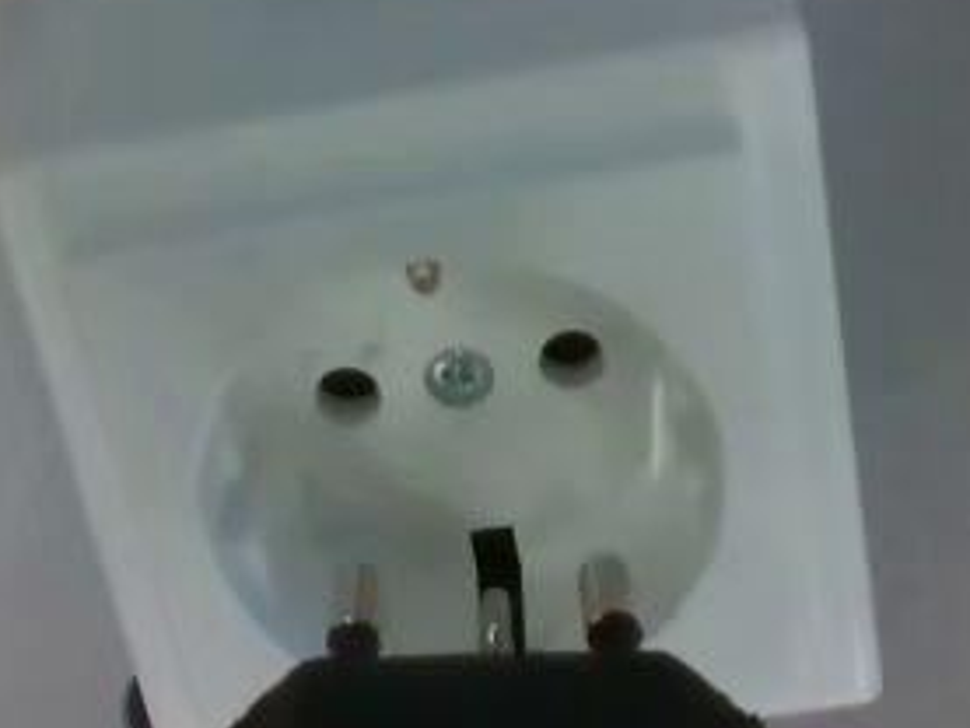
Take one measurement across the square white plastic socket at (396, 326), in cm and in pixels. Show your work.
Real size ≈ 5.8 cm
Endpoints: (47, 376), (830, 266)
Size in pixels = √((830 − 47)² + (376 − 266)²) = 791 px
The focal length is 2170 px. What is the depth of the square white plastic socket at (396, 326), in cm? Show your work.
Depth = focal length × real size ÷ size in pixels = 2170 × 5.8 ÷ 791 = 15.9 cm
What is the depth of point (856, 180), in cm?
20.4
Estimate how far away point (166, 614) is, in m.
0.17
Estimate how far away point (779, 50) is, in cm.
15.0
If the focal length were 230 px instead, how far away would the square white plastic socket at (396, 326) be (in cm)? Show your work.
Depth = focal length × real size ÷ size in pixels = 230 × 5.8 ÷ 791 = 1.7 cm
